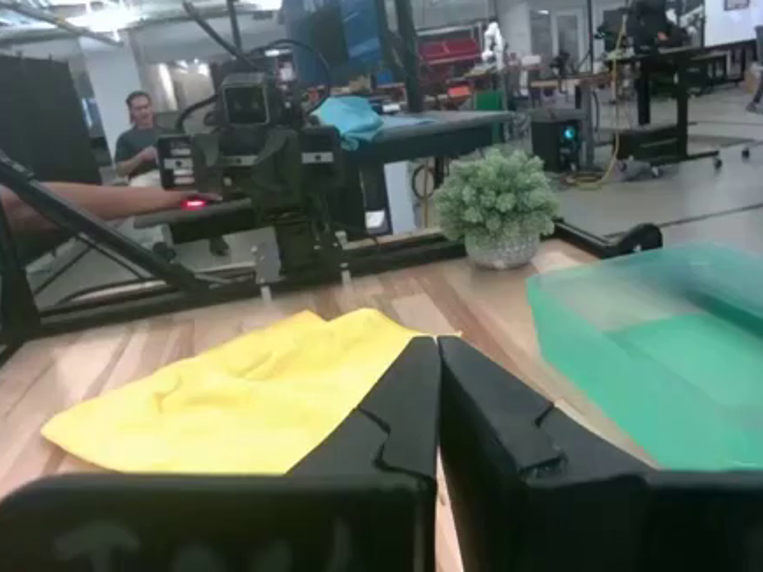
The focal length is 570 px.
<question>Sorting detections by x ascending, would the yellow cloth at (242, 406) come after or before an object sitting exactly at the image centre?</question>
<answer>before</answer>
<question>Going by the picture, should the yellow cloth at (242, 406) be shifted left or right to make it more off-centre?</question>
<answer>left</answer>
